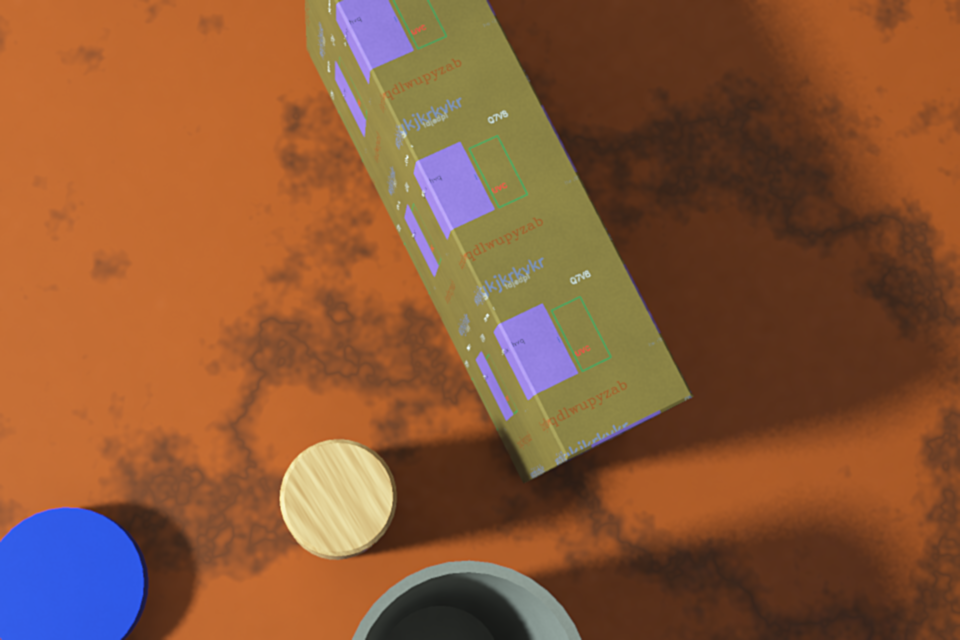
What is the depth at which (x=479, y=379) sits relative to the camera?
1.593 feet

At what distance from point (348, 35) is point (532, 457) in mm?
141

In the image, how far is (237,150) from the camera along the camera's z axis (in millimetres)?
508

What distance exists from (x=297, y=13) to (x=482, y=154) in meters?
0.134

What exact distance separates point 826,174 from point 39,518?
0.296 metres

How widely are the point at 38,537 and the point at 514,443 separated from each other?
155 mm

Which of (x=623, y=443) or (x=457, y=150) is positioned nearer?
(x=457, y=150)

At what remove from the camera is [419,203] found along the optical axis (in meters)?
0.443

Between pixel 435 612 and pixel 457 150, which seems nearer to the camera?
pixel 457 150

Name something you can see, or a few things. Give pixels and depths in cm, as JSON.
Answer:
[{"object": "box", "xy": [495, 223], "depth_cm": 41.7}]

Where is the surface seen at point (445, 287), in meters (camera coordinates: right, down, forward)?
(-0.011, -0.010, 0.467)

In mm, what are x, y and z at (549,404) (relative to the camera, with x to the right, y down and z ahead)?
(19, 24, 409)

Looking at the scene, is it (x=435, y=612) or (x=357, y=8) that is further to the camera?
(x=435, y=612)

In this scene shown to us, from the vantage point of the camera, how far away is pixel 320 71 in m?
0.510

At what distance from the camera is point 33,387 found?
0.487 metres

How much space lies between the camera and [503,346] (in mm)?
419

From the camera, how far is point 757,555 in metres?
0.501

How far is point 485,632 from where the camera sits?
0.483 meters
